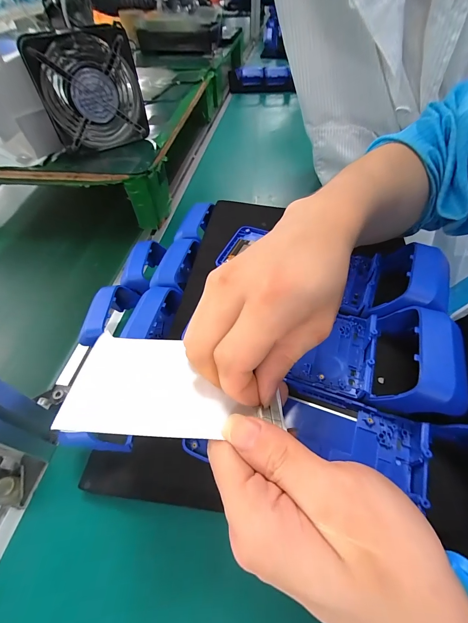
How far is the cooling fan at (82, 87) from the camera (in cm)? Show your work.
Edge pixels: (69, 29), (100, 151)
Physical size ≈ 20.2 cm
Apparent size = √((100 - 69)² + (151 - 29)²) = 126 px
Focal length ≈ 290 px
Depth = focal length × physical size / apparent size = 290 × 20.2 / 126 = 46.5 cm
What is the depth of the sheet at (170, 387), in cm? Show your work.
Edge pixels: (59, 408), (284, 421)
Physical size ≈ 13.7 cm
Apparent size = √((284 - 59)² + (421 - 408)²) = 225 px
Depth = focal length × physical size / apparent size = 290 × 13.7 / 225 = 17.7 cm
